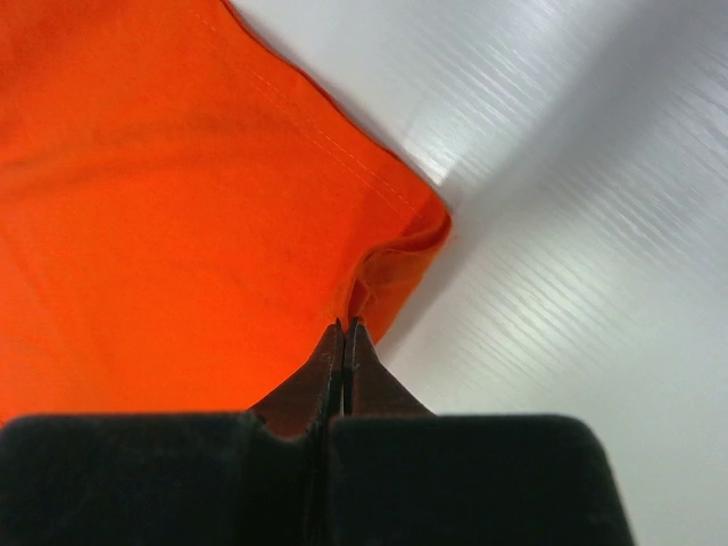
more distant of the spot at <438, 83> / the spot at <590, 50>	The spot at <438, 83>.
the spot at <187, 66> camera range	20 cm.
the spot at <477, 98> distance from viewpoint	16 cm.
